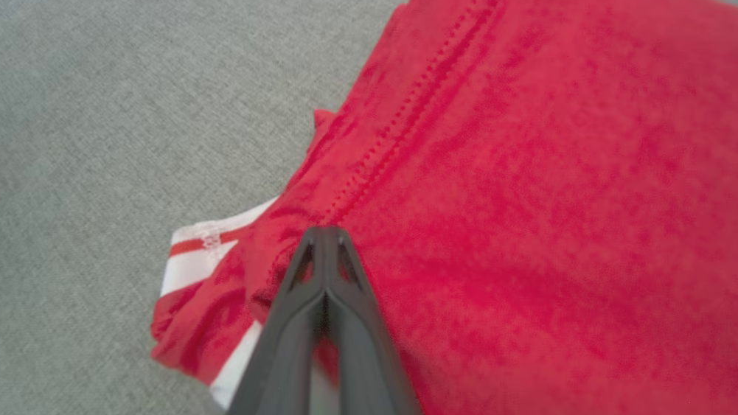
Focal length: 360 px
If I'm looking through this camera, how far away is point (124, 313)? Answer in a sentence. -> From the viewpoint of this photo, point (124, 313) is 10.4 cm away.
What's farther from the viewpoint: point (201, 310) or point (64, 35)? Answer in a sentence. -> Given point (201, 310) and point (64, 35), the farther one from the lens is point (64, 35).
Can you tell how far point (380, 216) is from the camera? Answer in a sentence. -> From where the picture was taken, point (380, 216) is about 10.3 cm away.
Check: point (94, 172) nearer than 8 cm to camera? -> no
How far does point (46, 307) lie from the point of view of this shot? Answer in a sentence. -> In this image, the depth of point (46, 307) is roughly 10.5 cm.
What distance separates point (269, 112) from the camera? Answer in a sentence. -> In camera coordinates, point (269, 112) has a depth of 13.5 cm.
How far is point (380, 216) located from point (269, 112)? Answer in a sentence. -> Point (380, 216) and point (269, 112) are 6.5 cm apart.
